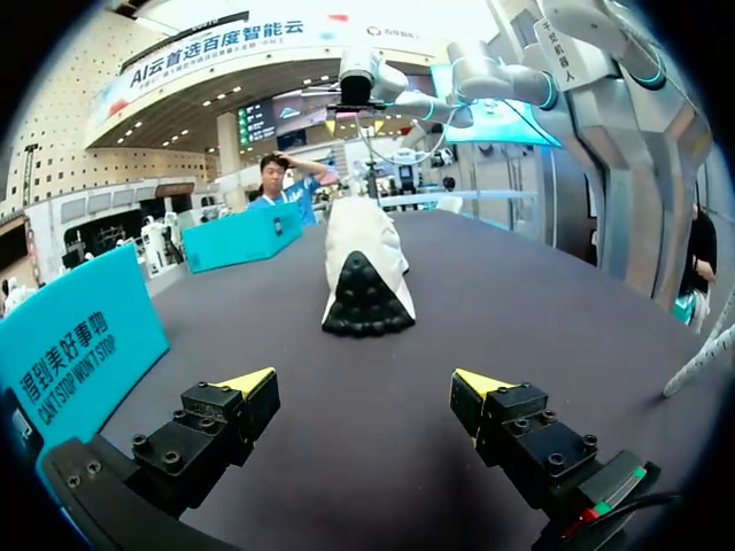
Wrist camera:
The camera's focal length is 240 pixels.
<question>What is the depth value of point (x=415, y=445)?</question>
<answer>approximately 11.0 centimetres</answer>
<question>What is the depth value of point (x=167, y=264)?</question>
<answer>approximately 442.7 centimetres</answer>
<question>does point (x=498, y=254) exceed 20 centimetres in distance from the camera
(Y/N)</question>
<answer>Y</answer>
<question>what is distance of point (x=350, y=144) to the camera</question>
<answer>approximately 556.3 centimetres</answer>
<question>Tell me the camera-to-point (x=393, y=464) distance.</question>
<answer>approximately 10.1 centimetres</answer>
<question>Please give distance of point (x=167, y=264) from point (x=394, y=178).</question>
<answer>approximately 544.5 centimetres</answer>
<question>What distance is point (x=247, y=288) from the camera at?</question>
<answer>approximately 40.6 centimetres</answer>
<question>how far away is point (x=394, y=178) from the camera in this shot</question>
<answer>approximately 312.3 centimetres</answer>
